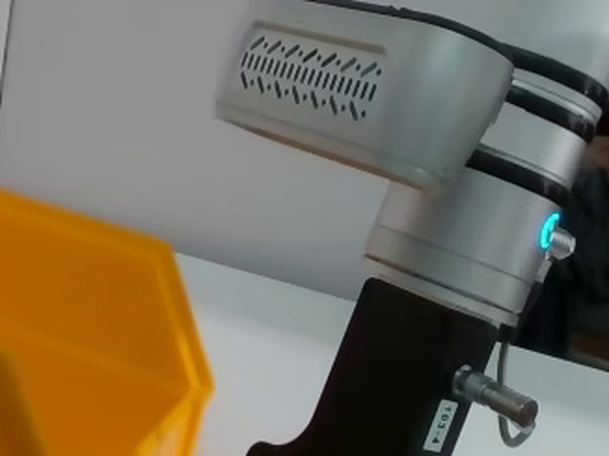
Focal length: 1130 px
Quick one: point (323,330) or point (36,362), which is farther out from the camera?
It would be point (323,330).
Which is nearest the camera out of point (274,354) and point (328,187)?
Point (274,354) is in front.
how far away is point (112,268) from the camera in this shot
19.5 inches.
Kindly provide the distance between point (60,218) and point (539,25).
About 9.3 inches.
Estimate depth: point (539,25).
Close to 14.0 inches.
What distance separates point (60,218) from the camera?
Looks like 19.6 inches.
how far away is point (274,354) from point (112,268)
I get 8.7 inches.
